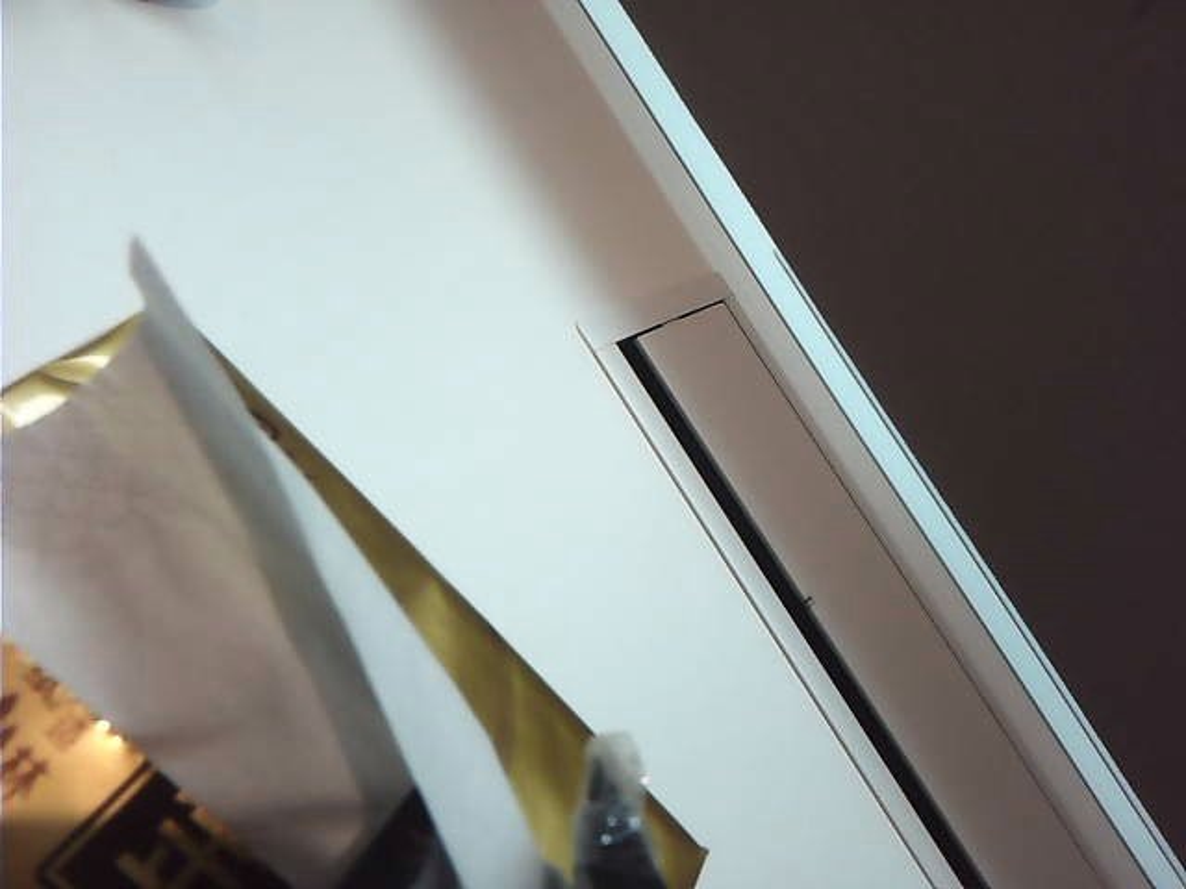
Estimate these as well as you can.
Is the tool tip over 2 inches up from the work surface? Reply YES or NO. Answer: YES
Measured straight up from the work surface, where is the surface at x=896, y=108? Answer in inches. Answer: It's 3.7 inches up.
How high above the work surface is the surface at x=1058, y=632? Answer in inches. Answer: Its height is 1.3 inches.
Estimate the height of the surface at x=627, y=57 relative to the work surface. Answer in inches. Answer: Its height is 0.0 inches.
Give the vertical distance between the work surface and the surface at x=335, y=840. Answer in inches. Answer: Its height is 2.9 inches.
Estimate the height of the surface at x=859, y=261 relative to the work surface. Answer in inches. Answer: Its height is 1.9 inches.
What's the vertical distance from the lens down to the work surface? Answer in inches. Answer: The camera is at 6.9 inches.
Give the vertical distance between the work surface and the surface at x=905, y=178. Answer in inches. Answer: Its height is 3.3 inches.
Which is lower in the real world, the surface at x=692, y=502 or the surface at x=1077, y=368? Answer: The surface at x=692, y=502 is lower.
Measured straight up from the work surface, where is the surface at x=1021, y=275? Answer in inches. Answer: Its height is 3.9 inches.
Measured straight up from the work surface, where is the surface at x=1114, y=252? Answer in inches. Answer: It's 5.2 inches up.
